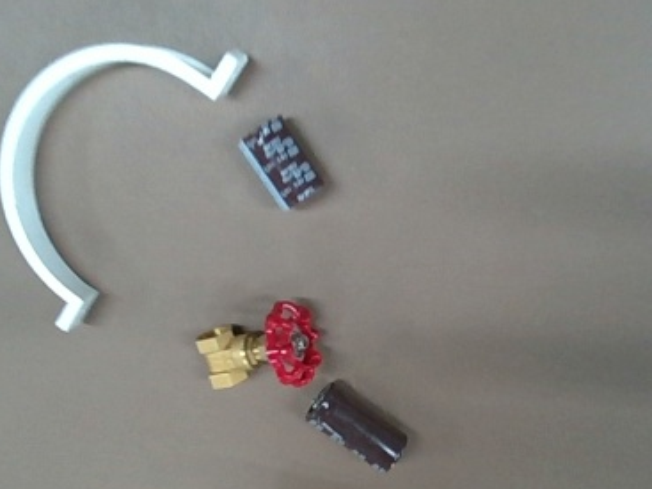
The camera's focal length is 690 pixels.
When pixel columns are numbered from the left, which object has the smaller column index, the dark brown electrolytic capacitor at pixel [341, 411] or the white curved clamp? the white curved clamp
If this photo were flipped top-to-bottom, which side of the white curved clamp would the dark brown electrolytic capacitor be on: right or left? right
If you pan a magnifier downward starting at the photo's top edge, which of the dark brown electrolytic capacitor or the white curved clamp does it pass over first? the white curved clamp
